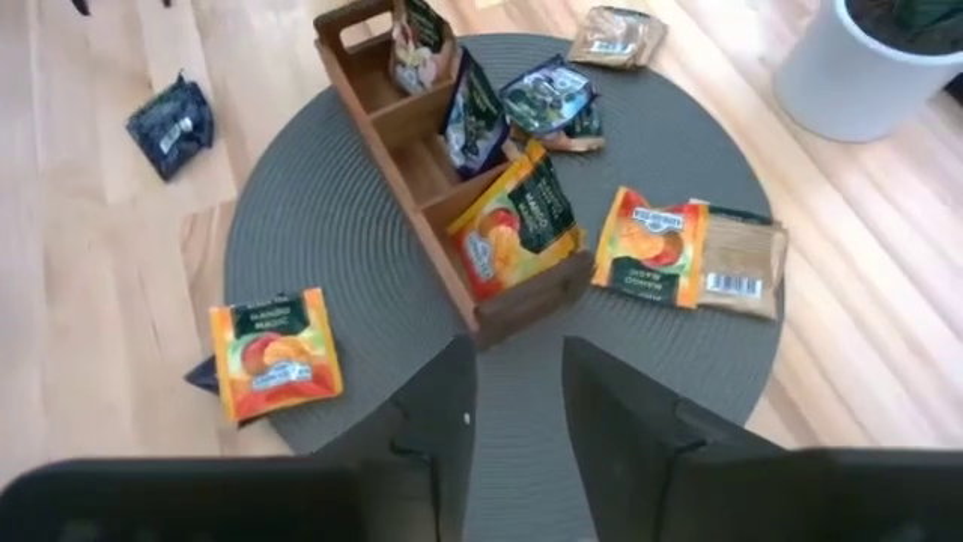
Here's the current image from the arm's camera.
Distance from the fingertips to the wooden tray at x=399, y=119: 255 mm.
